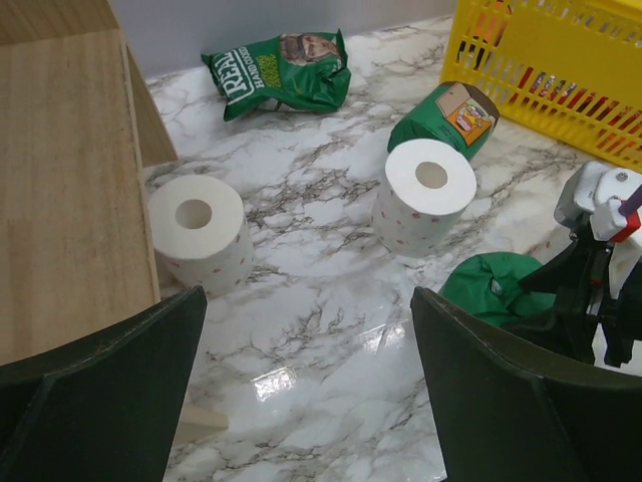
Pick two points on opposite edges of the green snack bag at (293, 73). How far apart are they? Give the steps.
Physical size ≈ 21.2 cm
Edge pixels: (214, 81), (347, 69)
Size in the image = √((347 - 214)² + (81 - 69)²) = 134 px
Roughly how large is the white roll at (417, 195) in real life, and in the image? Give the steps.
Physical size ≈ 14.9 cm
Edge pixels: (383, 243), (452, 148)
Size in the image = √((452 - 383)² + (243 - 148)²) = 117 px
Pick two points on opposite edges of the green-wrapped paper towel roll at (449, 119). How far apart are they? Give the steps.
Physical size ≈ 11.9 cm
Edge pixels: (408, 115), (494, 124)
Size in the image = √((494 - 408)² + (124 - 115)²) = 86 px
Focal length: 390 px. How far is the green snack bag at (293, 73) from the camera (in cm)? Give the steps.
Distance from the camera = focal length × physical size / size in the image = 390 × 21.2 / 134 = 61.7 cm
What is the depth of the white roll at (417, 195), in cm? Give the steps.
Distance from the camera = focal length × physical size / size in the image = 390 × 14.9 / 117 = 49.7 cm
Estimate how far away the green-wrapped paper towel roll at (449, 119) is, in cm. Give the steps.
Distance from the camera = focal length × physical size / size in the image = 390 × 11.9 / 86 = 54.0 cm
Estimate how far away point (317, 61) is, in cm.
63.0
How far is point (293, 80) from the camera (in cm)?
62.1
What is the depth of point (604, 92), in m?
0.535
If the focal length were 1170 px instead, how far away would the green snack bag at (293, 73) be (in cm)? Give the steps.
Distance from the camera = focal length × physical size / size in the image = 1170 × 21.2 / 134 = 185.1 cm
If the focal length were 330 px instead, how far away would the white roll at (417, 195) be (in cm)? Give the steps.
Distance from the camera = focal length × physical size / size in the image = 330 × 14.9 / 117 = 42.0 cm
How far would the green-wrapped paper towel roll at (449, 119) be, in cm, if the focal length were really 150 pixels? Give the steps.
Distance from the camera = focal length × physical size / size in the image = 150 × 11.9 / 86 = 20.8 cm
